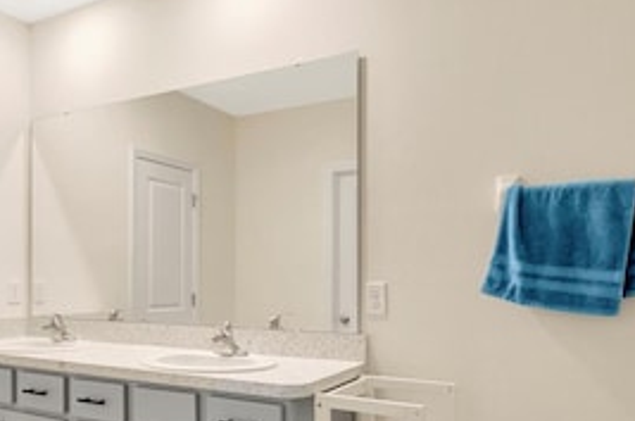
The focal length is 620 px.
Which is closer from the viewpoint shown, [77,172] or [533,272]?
[533,272]

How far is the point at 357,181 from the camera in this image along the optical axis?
2306 millimetres

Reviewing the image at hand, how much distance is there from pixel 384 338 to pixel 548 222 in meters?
0.65

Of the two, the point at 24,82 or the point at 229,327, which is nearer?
the point at 229,327

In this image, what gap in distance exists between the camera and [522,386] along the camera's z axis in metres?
2.03

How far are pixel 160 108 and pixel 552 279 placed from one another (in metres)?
1.71

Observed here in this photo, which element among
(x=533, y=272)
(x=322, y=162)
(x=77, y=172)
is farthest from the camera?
(x=77, y=172)

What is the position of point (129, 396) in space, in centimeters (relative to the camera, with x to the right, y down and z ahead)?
(-65, 64, 201)

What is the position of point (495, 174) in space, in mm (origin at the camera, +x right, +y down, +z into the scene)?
(551, -99, 2140)

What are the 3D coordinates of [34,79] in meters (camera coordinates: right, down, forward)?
(-1.49, -0.67, 3.16)

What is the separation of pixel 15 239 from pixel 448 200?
2136 mm

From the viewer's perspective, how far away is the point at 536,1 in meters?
2.15

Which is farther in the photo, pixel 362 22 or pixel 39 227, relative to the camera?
pixel 39 227

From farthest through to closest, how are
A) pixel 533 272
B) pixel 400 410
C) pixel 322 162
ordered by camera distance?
pixel 322 162 > pixel 533 272 > pixel 400 410

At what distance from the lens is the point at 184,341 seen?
8.44 ft

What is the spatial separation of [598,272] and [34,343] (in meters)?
2.32

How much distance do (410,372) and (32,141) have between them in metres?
2.25

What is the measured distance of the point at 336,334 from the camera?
2.29 meters

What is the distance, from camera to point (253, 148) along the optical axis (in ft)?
8.19

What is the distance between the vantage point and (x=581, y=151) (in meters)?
2.05

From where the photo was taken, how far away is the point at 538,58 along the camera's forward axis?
213 cm

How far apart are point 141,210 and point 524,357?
5.37ft

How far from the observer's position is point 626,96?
79.6 inches
